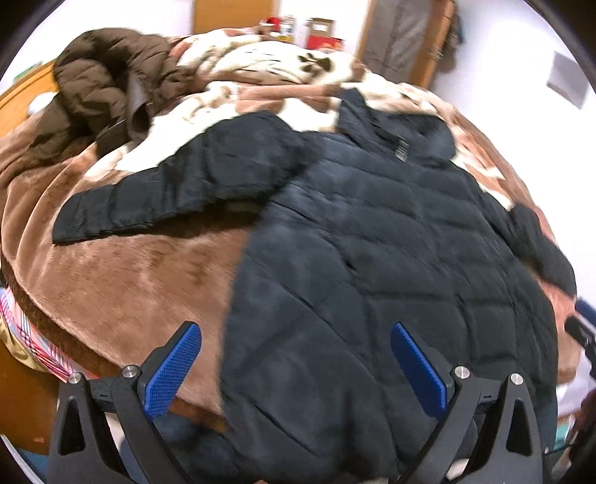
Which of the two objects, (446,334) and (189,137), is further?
(189,137)

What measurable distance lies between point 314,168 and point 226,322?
0.811 ft

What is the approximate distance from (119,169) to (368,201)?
0.457 metres

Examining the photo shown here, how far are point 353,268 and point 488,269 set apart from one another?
23.7 centimetres

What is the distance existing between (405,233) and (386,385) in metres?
0.191

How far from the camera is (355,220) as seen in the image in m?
0.269

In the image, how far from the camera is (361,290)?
8.20 inches

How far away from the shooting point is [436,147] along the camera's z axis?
1.266 feet

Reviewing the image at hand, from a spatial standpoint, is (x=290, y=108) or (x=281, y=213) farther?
(x=290, y=108)

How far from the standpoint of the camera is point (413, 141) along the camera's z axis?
1.292 feet

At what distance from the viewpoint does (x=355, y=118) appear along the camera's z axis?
41.4cm

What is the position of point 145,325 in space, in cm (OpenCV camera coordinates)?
(-14.3, 6.8, 17.9)

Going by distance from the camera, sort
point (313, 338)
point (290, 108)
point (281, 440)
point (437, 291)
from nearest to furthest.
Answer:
point (281, 440), point (313, 338), point (437, 291), point (290, 108)

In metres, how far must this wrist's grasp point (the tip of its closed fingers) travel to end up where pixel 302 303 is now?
0.046

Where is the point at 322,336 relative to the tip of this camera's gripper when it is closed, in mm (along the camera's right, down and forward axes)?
(21, 26, 35)

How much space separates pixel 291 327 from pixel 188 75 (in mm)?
721

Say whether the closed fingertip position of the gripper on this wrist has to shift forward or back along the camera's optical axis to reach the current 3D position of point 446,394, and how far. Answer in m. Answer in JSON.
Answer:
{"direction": "back", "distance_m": 0.077}

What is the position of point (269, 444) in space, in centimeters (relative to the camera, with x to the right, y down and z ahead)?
(-1.6, 12.2, 11.0)

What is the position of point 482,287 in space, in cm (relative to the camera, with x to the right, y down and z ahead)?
(24.9, 4.3, 22.6)

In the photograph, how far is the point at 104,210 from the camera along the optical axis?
0.782 ft

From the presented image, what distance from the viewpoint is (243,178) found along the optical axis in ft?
0.836

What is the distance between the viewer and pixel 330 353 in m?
0.160

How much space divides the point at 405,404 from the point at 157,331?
236 mm

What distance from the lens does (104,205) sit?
242 mm

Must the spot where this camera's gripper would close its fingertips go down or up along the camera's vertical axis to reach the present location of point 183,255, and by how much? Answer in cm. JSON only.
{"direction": "up", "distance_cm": 3.5}

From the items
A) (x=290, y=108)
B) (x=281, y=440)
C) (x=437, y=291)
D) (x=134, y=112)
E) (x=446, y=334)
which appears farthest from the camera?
(x=290, y=108)
